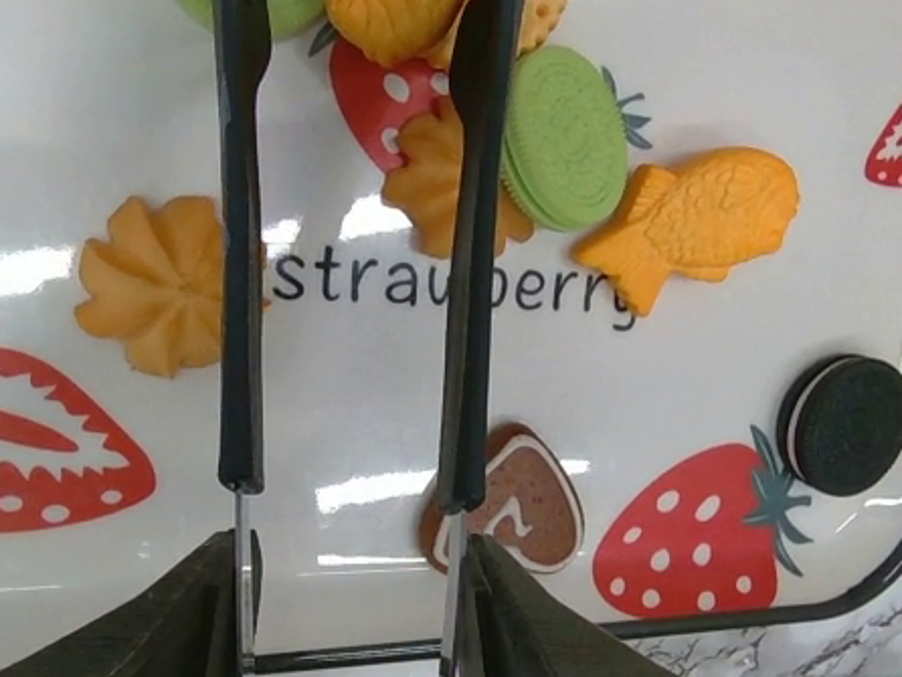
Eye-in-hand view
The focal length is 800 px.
Q1. Choose right or left: where are the gripper jaws relative to the flower cookie at (152, 279) in the photo?
[A] left
[B] right
A1. [B] right

Q2. The flower cookie at (152, 279) is where the brown heart cookie at (530, 512) has to end up. Which way does it move, left or right?
[A] left
[B] right
A2. [A] left

Q3. In the frame, which way do you look from the flower cookie at (152, 279) to find the brown heart cookie at (530, 512): down or up?
[A] down
[B] up
A3. [A] down

